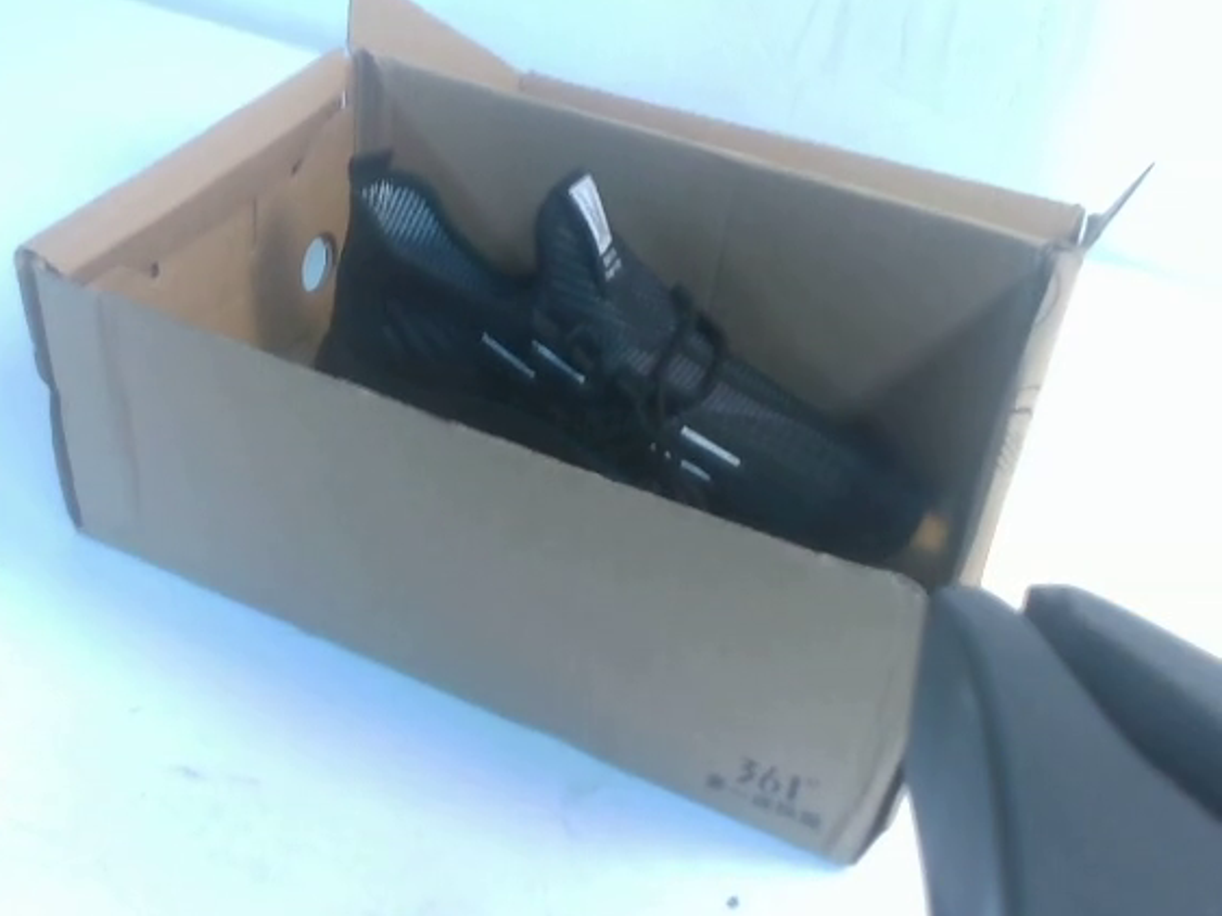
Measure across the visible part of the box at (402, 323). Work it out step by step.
True size ~ 30.8 cm
Opposite edges: (88, 205), (985, 544)
Apparent size = sqrt((985 - 88)**2 + (544 - 205)**2) = 959 px
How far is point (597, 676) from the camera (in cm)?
40.7
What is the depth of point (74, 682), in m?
0.456
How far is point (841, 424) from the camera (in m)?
0.549
